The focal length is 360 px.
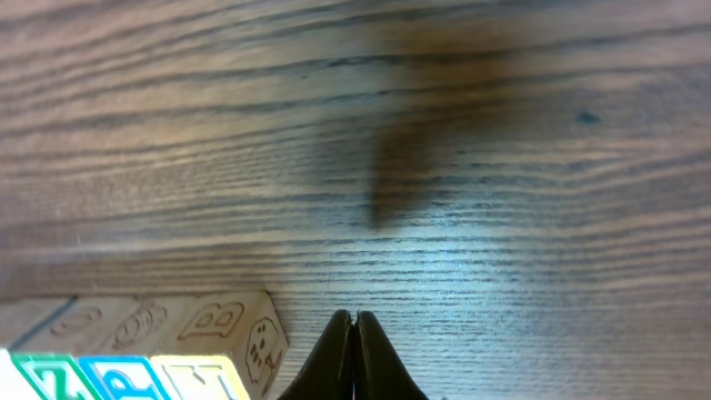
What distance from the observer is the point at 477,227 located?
0.10m

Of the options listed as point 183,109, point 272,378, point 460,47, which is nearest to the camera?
point 460,47

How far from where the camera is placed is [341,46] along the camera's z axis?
91mm

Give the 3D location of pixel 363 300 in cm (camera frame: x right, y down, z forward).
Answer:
(0.4, 3.5, 12.5)

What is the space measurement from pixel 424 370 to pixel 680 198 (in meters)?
0.10

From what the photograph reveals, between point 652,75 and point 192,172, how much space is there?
0.13 metres

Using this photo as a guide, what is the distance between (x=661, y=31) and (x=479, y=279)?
2.99 inches

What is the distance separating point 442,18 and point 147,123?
0.297ft

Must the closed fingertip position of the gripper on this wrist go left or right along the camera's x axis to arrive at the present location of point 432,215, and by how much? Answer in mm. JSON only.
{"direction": "right", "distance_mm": 24}

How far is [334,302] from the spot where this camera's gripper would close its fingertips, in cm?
3.4

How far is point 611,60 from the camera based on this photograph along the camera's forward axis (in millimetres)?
81

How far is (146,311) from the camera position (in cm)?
13.5

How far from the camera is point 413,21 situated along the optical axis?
0.281 feet

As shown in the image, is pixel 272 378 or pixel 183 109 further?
pixel 272 378

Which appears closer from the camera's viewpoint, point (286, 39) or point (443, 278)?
point (286, 39)

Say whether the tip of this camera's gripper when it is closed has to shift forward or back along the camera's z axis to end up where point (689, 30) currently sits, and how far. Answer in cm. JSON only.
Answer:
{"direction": "back", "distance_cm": 1.8}

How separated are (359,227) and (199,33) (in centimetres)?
7.0

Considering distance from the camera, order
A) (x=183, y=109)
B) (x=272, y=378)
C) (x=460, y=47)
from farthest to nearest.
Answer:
(x=272, y=378) → (x=183, y=109) → (x=460, y=47)

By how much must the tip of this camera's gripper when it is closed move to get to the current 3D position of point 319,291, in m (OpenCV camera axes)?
(-0.011, -0.002, 0.032)

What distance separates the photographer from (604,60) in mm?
82

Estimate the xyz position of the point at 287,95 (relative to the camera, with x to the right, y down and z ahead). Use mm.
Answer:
(-18, -28, 99)

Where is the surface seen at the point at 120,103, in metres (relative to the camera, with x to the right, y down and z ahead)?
(-0.071, -0.029, 0.109)

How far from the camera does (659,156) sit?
0.09m

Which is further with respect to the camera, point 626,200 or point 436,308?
point 436,308

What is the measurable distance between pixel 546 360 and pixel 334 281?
0.08 meters

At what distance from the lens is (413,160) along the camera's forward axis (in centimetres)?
10.0

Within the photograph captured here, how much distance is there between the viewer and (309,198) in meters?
0.11
